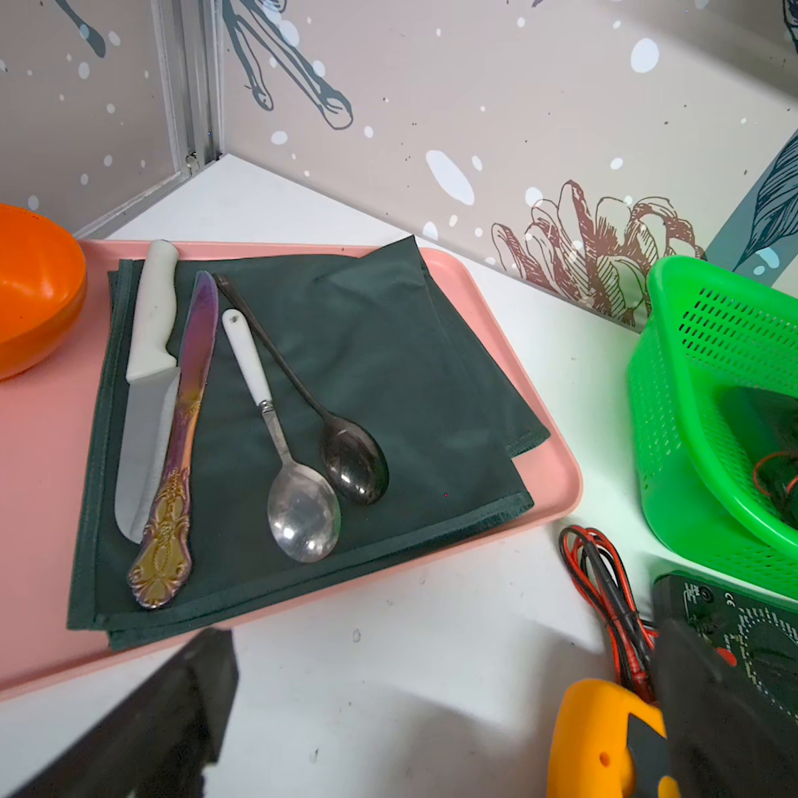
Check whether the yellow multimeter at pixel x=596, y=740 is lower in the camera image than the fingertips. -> Yes.
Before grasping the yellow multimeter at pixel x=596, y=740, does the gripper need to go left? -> No
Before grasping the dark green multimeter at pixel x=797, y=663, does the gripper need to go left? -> No
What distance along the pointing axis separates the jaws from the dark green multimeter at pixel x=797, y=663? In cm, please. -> The dark green multimeter at pixel x=797, y=663 is 10.4 cm ahead.
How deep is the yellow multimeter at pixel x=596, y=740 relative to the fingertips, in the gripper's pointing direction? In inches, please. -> 1.8 in in the pointing direction.
